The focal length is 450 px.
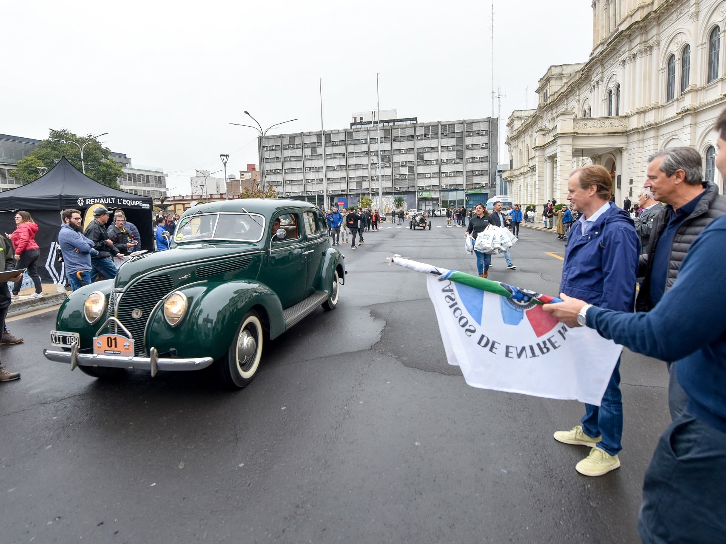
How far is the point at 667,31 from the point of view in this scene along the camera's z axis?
25716 mm

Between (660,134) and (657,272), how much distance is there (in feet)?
100

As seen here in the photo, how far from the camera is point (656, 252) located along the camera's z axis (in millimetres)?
2746

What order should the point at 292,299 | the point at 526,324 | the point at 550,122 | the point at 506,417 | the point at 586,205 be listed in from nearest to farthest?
the point at 526,324, the point at 586,205, the point at 506,417, the point at 292,299, the point at 550,122

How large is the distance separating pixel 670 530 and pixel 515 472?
1668 millimetres

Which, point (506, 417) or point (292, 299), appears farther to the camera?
point (292, 299)

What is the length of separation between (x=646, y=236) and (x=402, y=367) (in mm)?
3184

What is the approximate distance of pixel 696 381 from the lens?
1.40 m

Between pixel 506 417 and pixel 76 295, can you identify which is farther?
pixel 76 295

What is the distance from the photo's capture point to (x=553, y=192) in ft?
128

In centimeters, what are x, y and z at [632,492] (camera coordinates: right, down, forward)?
(165, 134, 272)

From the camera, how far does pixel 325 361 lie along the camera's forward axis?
5.30 metres

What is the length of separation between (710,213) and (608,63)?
3786 centimetres

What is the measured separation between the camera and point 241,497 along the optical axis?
2.84 metres

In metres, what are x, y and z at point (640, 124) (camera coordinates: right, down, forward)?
(17.72, -9.43, 28.51)

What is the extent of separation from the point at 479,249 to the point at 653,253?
24.2ft

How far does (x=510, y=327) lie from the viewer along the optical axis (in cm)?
246

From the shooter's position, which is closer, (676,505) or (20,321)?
(676,505)

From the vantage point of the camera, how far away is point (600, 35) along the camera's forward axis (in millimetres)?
36640

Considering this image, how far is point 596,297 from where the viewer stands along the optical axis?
9.37ft

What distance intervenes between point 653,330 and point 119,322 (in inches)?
168

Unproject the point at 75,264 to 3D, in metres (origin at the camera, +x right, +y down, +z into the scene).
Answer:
(-5.10, -0.12, 8.18)

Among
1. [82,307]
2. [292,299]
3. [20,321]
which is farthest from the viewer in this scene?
[20,321]
